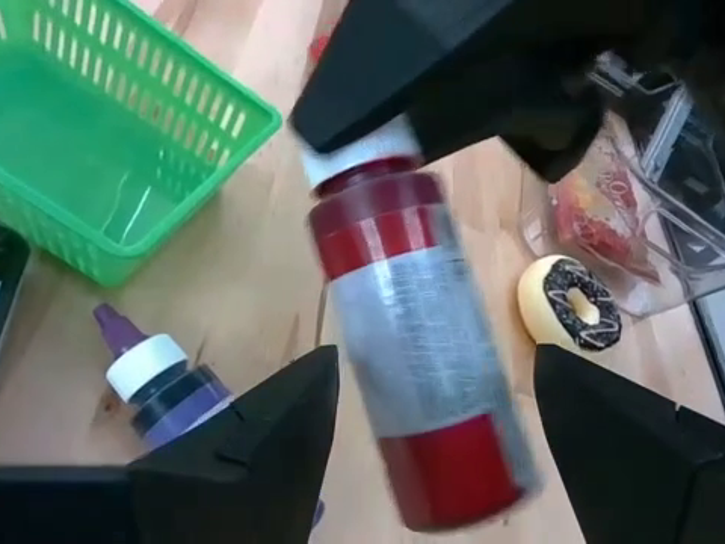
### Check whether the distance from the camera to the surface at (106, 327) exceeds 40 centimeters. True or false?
False

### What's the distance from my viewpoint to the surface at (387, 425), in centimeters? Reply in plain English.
From the lens, the surface at (387, 425) is about 10.4 centimeters away.

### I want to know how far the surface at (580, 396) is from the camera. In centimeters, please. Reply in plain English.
The surface at (580, 396) lies at roughly 8.3 centimeters from the camera.

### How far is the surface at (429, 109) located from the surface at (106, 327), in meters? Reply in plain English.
The segment joining the surface at (429, 109) and the surface at (106, 327) has a length of 0.147 meters.

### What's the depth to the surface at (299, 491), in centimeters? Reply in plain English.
The surface at (299, 491) has a depth from the camera of 7.8 centimeters.

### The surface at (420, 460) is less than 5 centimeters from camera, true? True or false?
False

